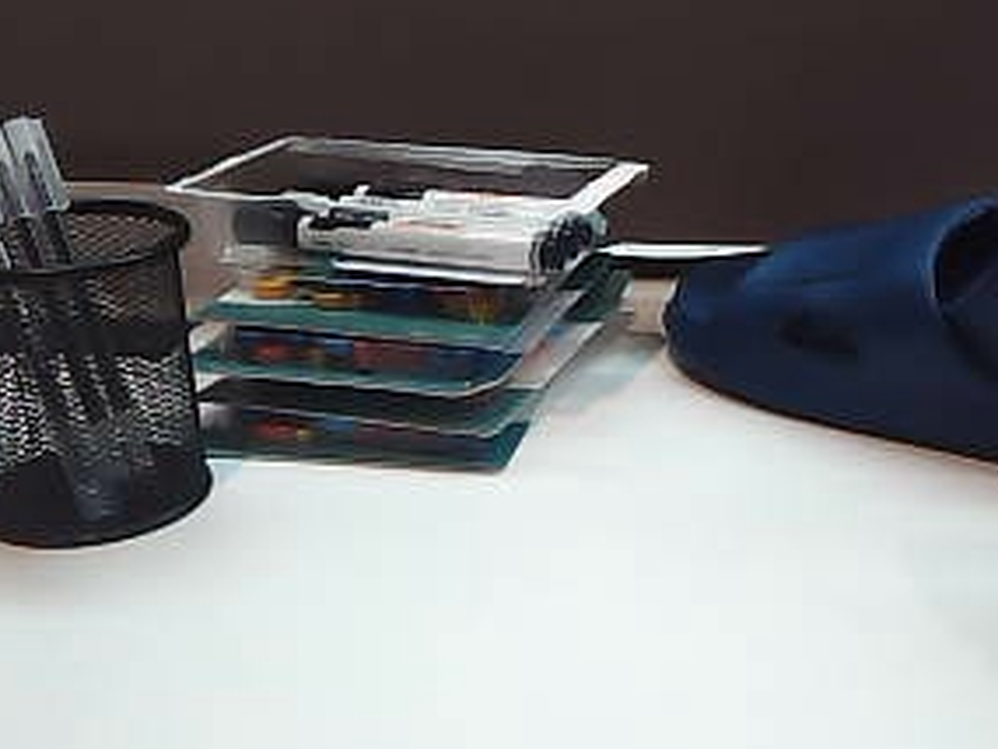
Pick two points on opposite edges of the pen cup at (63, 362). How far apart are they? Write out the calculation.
True size: about 9.6 cm
Endpoints: (50, 265), (89, 542)
Size in the image = sqrt((89 - 50)^2 + (542 - 265)^2) = 280 px
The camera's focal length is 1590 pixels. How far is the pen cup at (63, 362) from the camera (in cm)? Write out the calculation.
Distance from the camera = focal length * true size / size in the image = 1590 * 9.6 / 280 = 54.5 cm
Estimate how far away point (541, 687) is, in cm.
45.7
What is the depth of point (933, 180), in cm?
74.9
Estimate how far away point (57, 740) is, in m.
0.437
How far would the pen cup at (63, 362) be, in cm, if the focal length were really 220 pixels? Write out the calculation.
Distance from the camera = focal length * true size / size in the image = 220 * 9.6 / 280 = 7.5 cm
